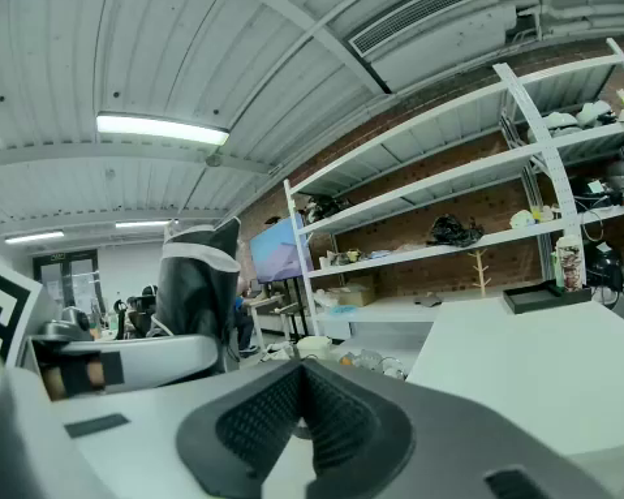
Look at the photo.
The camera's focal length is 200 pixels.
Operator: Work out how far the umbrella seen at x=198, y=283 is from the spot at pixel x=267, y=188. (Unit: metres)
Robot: 3.256 m
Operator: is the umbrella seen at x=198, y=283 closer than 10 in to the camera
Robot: Yes
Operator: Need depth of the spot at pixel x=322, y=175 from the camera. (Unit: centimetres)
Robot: 168.6 cm
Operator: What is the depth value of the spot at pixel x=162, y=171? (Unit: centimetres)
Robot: 257.2 cm
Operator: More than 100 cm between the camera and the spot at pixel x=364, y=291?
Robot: Yes
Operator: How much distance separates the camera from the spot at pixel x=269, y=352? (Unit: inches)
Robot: 86.5 in
